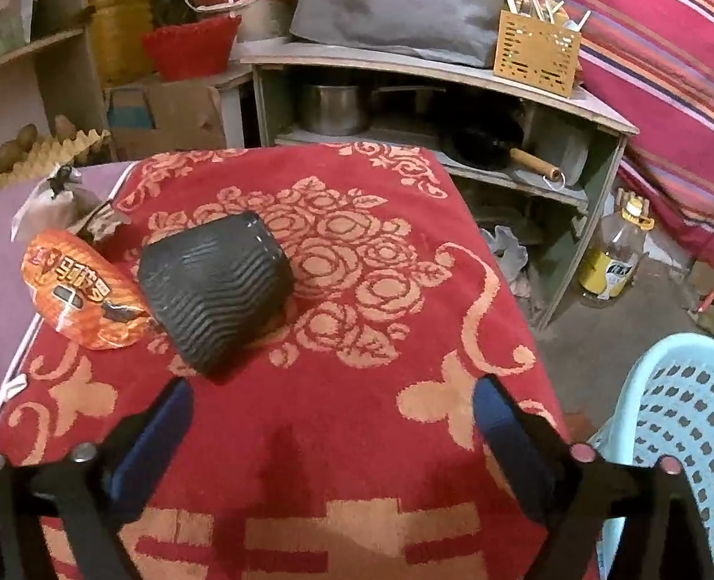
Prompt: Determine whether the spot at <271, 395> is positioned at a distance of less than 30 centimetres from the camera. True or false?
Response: true

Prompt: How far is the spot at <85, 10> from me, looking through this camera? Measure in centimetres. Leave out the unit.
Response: 40

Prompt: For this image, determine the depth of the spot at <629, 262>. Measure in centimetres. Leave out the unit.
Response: 81

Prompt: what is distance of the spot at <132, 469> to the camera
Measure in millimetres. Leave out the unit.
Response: 67

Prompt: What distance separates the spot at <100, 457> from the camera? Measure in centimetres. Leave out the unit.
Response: 6

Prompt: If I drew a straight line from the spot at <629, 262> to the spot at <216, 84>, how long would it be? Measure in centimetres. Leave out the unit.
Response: 110

